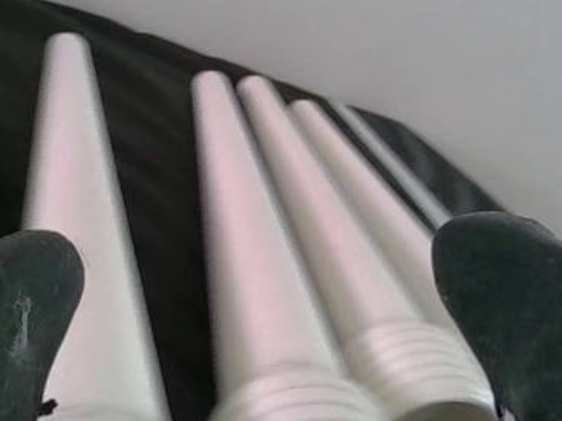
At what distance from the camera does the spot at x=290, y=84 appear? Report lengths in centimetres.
62.8
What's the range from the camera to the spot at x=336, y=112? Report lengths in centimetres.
62.5
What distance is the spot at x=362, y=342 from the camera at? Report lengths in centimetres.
23.0
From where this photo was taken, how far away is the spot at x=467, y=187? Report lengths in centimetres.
67.4
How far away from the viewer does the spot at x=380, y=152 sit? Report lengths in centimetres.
59.1
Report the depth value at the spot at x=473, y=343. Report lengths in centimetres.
9.2
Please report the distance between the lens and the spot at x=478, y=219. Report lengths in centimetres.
10.0
